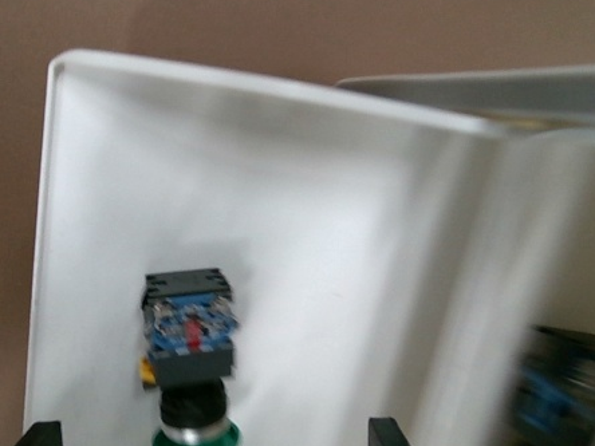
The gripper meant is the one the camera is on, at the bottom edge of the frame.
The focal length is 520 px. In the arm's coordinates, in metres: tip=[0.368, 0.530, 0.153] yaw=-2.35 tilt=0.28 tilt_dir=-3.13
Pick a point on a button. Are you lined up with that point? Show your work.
Button: pixel (189, 364)
Where the gripper would land: (187, 309)
Gap right in the picture ≈ -0.001 m
Gap up in the picture ≈ -0.023 m
Picture right, in the arm's axes = (cos(yaw), sin(yaw)) = (cos(-2.35), sin(-2.35)) = (-0.703, -0.711)
Picture up, in the arm's axes = (-sin(yaw), cos(yaw)) = (0.711, -0.703)
Move = gap right × picture right + gap up × picture up = -0.001 × (-0.703, -0.711) + (-0.023) × (0.711, -0.703) = (-0.016, 0.017) m
New position = tip + move = (0.368, 0.530) + (-0.016, 0.017) = (0.352, 0.547) m
Length of the move = √((-0.016)² + 0.017²) = 0.023 m
Lined up (within 0.02 m)? 0.023 ≥ 0.02, so no
